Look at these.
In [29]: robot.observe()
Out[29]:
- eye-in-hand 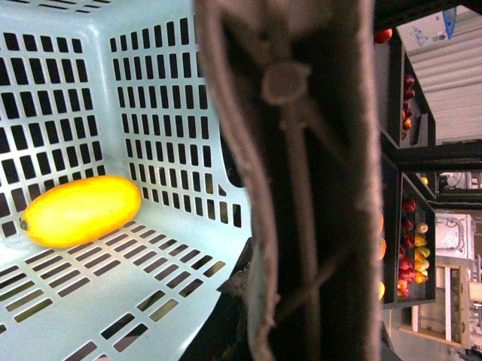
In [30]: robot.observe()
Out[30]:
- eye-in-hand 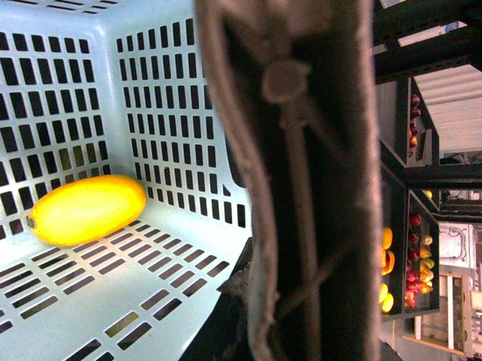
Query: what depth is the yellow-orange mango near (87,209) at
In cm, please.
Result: 27.3 centimeters
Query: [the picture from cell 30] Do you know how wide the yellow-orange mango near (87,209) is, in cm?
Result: 5.9 centimeters
